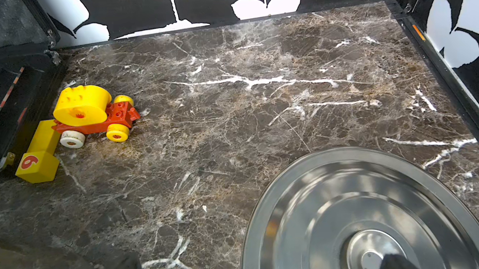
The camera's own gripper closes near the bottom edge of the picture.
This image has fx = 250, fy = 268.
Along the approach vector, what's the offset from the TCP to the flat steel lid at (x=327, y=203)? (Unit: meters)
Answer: Around 0.154 m to go.
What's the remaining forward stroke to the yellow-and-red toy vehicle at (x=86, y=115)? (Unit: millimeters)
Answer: Estimated 230 mm.
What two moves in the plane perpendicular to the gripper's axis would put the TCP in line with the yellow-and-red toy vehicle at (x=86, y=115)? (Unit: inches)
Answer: You'd move 8.9 in left and 1.9 in down.
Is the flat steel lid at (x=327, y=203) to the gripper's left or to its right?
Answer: Confirmed: right.
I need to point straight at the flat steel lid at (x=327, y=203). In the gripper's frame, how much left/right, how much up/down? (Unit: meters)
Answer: Go 0.079 m right and 0.116 m down.
